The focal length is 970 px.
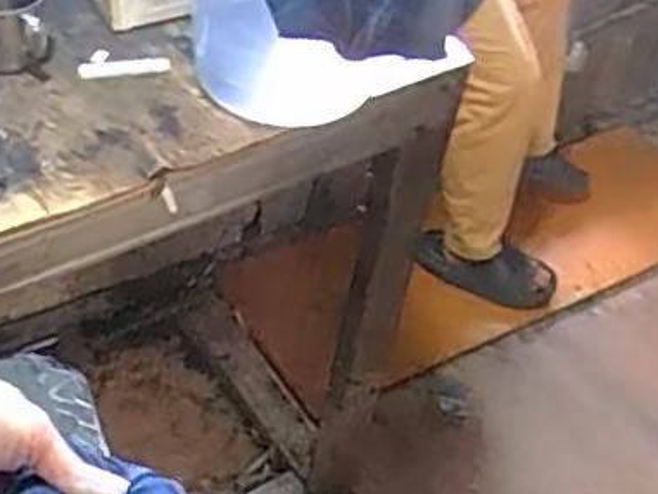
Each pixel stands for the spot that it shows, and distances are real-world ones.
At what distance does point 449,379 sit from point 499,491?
201mm

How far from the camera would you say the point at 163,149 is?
0.80 meters

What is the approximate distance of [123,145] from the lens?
80.3 cm

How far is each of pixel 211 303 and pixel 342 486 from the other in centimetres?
37.5

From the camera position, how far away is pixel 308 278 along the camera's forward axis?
67.88 inches

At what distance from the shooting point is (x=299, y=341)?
172.0 centimetres

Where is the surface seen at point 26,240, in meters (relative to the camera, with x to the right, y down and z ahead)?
(-0.240, -0.004, 0.747)

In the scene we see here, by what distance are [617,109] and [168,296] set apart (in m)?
1.11

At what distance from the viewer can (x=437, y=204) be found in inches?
64.98

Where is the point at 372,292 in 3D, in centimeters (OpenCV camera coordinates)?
(7.2, 7.8, 171.1)

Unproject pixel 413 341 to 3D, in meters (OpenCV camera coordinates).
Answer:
(0.142, 0.160, 1.702)

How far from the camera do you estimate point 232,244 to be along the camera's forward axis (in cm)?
169.5

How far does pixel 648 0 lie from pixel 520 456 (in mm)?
1004

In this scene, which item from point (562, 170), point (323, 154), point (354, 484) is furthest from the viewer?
point (562, 170)

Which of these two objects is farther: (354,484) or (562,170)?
(562,170)

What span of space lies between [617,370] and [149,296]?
2.777 ft

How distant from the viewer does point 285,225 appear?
66.39 inches

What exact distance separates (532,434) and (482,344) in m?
0.17

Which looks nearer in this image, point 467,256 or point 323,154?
point 323,154

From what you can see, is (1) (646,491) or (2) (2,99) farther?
(1) (646,491)

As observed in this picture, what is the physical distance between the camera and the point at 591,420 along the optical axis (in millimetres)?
1741

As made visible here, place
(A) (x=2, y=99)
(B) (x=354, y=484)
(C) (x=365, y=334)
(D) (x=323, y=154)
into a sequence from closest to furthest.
(A) (x=2, y=99) → (D) (x=323, y=154) → (B) (x=354, y=484) → (C) (x=365, y=334)

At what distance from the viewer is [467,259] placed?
5.940 feet
